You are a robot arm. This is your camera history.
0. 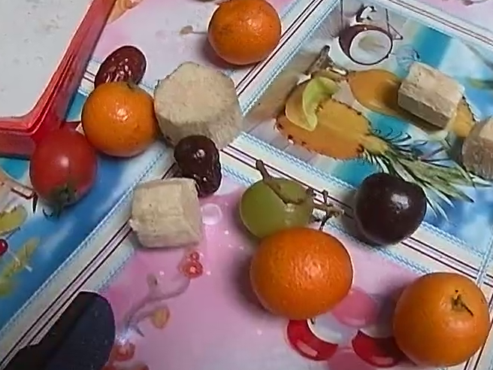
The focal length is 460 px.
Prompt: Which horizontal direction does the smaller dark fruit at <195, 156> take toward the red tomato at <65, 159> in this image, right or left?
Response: Left

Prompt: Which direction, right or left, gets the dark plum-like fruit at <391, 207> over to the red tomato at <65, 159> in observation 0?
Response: Left

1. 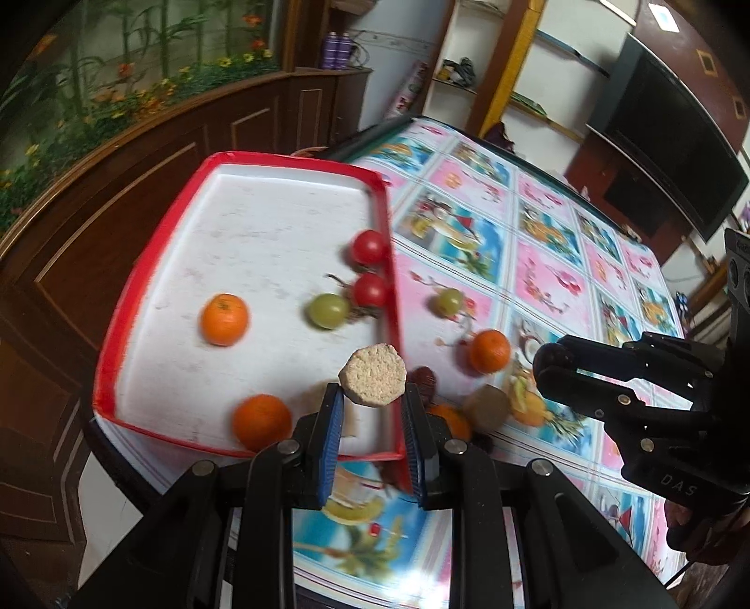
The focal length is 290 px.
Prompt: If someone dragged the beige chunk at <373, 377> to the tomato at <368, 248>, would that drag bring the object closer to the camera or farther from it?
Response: Farther

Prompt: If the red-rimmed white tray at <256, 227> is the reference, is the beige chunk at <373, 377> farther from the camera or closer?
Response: Closer

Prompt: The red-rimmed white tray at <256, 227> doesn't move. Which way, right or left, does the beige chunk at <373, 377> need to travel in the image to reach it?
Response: Left

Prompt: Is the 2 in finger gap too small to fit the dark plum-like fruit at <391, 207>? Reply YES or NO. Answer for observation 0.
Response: NO

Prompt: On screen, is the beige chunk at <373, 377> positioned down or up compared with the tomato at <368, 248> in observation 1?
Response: Down

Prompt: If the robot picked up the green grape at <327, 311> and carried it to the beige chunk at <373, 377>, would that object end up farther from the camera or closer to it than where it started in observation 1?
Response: Closer

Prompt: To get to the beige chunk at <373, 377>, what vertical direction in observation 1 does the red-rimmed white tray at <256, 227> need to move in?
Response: Down

